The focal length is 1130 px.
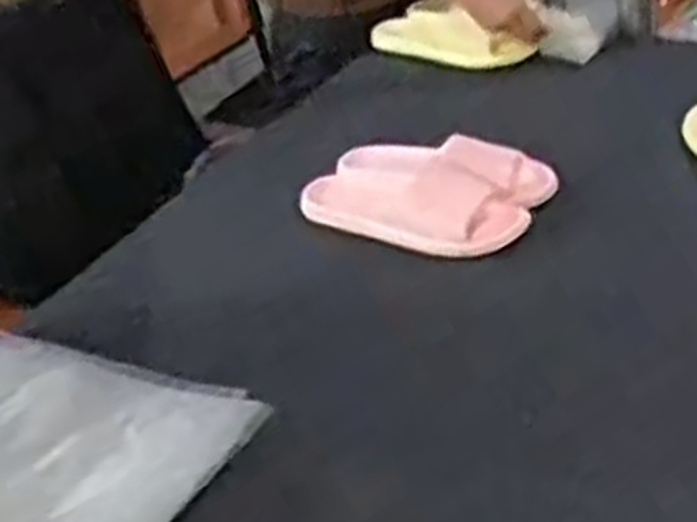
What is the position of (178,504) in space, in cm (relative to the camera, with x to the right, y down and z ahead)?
(-13.4, 19.3, 89.0)

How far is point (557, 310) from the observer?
121.2 cm

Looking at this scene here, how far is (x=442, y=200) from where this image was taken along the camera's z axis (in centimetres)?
128.3

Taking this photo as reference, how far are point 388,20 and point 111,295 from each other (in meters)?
0.729

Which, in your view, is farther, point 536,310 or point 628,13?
point 628,13

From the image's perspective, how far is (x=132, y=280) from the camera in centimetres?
134.4

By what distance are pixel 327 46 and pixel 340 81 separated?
0.059 meters

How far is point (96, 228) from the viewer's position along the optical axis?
65.89 inches

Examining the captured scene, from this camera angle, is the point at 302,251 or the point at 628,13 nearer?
the point at 302,251

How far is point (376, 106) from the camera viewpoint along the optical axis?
6.063 ft

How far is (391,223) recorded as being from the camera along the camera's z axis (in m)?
1.298

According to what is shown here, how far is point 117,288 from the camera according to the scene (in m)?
1.338

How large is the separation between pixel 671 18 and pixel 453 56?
34.1 centimetres

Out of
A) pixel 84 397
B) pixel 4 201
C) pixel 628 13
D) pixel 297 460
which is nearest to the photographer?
pixel 297 460

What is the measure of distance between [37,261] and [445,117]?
2.167 ft

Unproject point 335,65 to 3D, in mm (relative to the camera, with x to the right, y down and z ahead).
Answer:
(-21, -318, 1853)

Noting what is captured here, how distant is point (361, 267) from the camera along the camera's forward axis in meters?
1.286

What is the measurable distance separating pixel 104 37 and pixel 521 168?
2.314ft

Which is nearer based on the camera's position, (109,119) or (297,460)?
(297,460)

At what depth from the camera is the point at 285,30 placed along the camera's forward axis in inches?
74.17

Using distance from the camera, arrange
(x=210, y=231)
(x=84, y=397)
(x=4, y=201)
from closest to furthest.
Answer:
(x=84, y=397) < (x=210, y=231) < (x=4, y=201)

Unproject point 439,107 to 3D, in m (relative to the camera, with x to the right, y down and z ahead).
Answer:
(0.144, -0.243, 1.797)

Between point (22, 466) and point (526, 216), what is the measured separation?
0.615 metres
